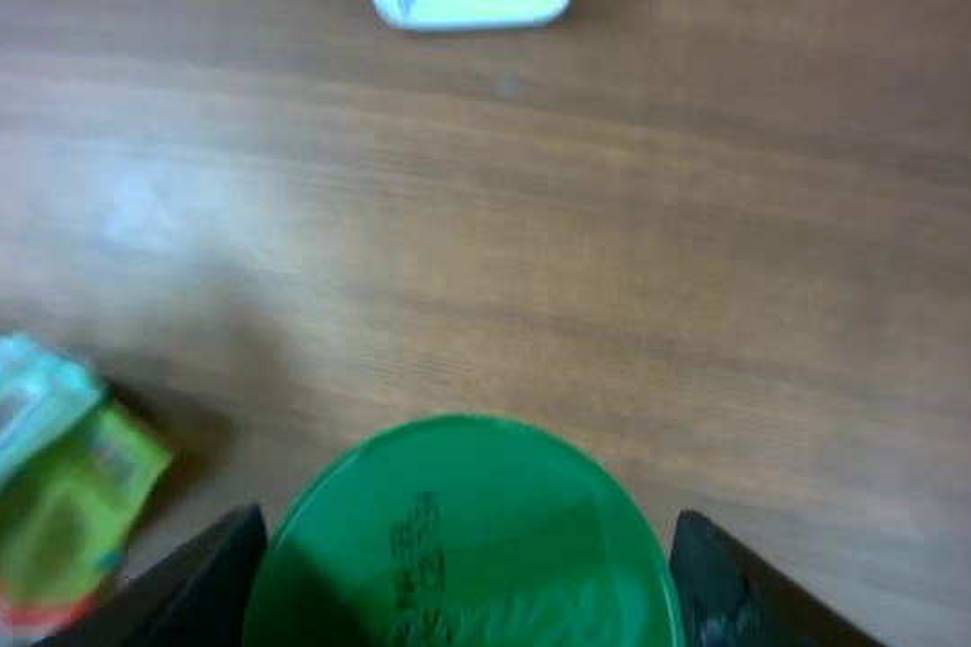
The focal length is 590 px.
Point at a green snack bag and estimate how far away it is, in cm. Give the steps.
Pixel: (28, 570)
Endpoints: (9, 482), (113, 567)
Span in pixels = sqrt((113 - 9)^2 + (567 - 482)^2) = 134 px
Actual span ≈ 5.3 cm
Depth = focal length * actual span / span in pixels = 590 * 5.3 / 134 = 23.3 cm
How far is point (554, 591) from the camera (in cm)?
7.8
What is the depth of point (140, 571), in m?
0.244
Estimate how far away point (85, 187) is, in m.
0.275
